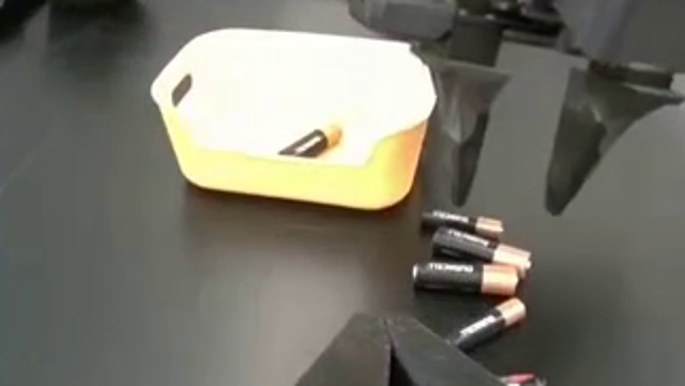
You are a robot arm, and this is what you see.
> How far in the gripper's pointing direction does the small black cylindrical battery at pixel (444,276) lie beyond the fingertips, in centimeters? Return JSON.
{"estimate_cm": 23.7}
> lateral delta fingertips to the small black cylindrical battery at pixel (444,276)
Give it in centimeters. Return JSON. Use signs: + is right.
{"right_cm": 5.4}
